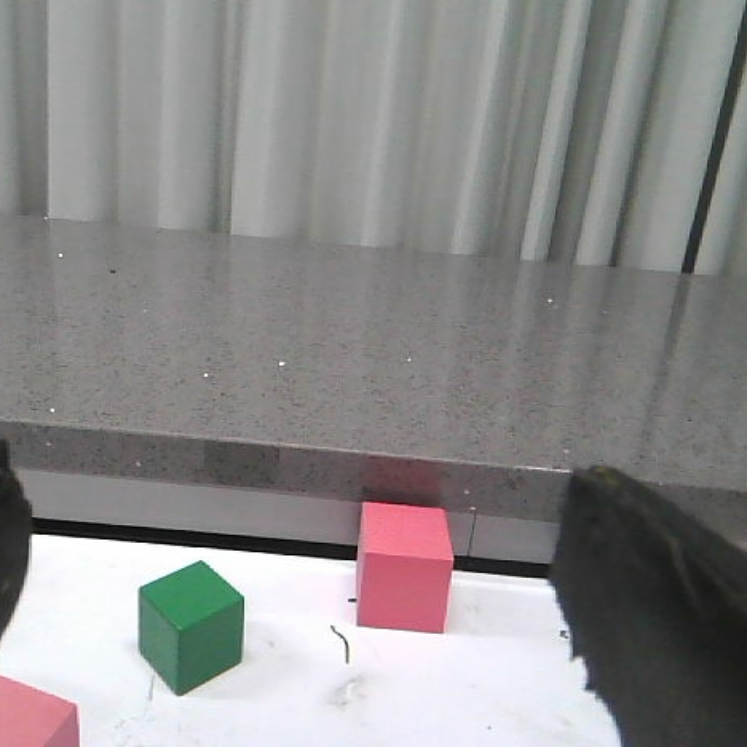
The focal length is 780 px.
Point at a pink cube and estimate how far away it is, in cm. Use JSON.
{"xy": [403, 564], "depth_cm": 51.8}
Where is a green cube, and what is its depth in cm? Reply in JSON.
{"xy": [190, 610], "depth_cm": 47.0}
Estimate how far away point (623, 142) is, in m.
1.114
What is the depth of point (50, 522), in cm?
62.1
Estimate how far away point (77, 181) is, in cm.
116.0
